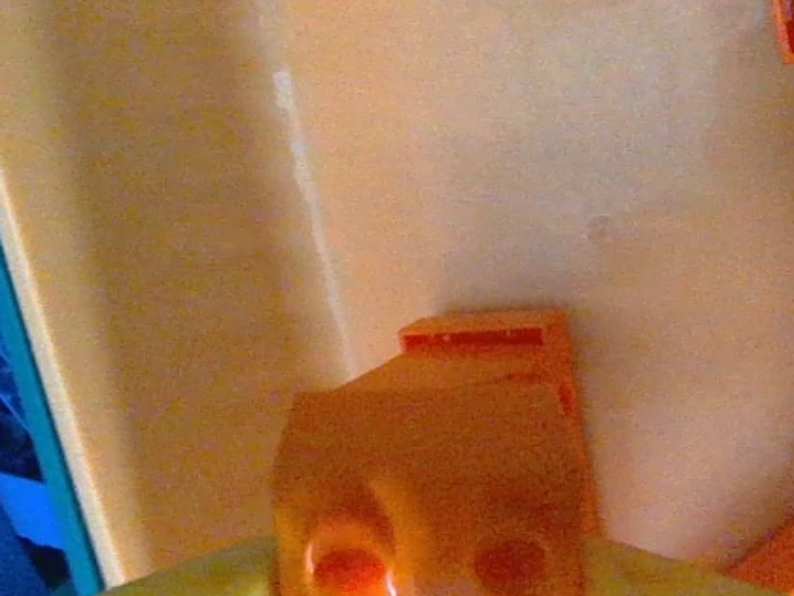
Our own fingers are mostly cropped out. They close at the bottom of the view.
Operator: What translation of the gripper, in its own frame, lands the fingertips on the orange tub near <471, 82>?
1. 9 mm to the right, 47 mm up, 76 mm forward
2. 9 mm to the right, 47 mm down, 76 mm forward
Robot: 1.
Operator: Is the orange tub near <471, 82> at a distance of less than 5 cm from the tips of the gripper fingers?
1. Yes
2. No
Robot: 2.
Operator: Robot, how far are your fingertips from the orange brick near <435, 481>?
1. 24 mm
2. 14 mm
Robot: 1.
